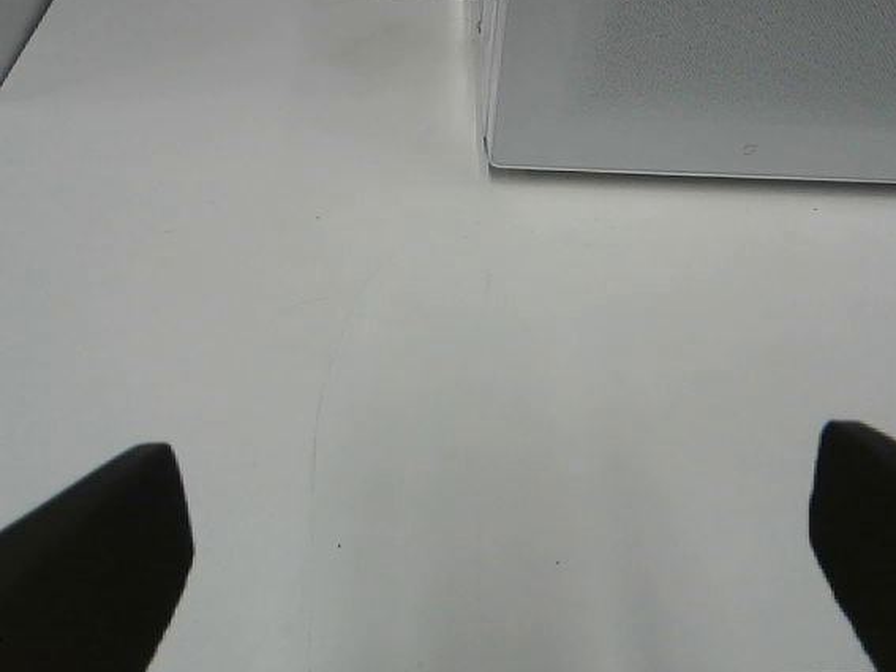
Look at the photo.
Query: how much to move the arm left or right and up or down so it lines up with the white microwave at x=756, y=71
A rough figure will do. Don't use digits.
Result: Right sixteen centimetres, up four centimetres
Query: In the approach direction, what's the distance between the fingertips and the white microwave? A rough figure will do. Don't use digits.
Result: Forty-one centimetres
